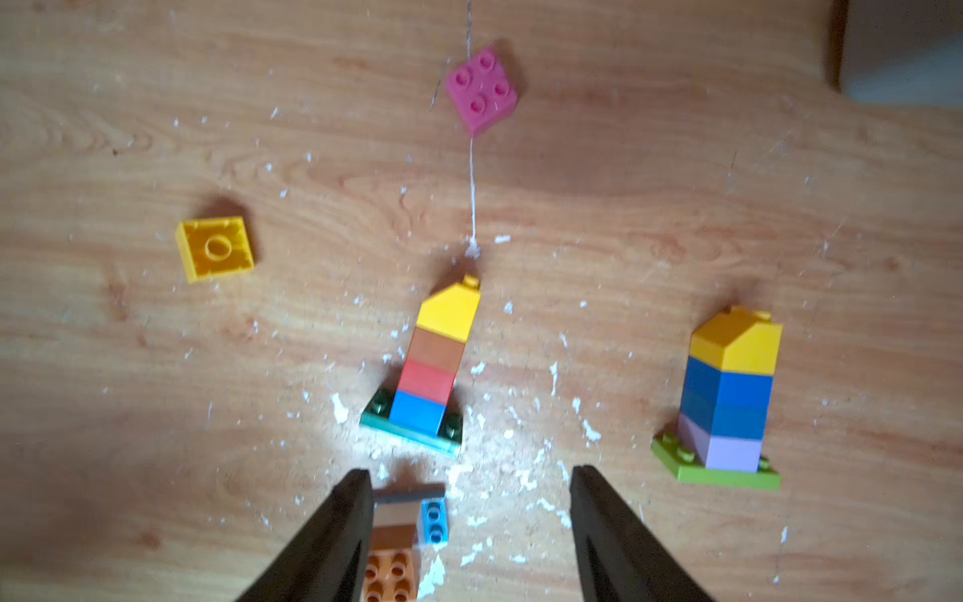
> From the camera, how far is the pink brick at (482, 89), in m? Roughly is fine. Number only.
0.20
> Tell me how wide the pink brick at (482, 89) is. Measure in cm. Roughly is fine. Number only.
3
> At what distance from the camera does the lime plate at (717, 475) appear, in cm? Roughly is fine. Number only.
21
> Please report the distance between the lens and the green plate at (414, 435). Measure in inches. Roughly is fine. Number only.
8
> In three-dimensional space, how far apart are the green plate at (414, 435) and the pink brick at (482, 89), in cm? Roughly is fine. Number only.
20
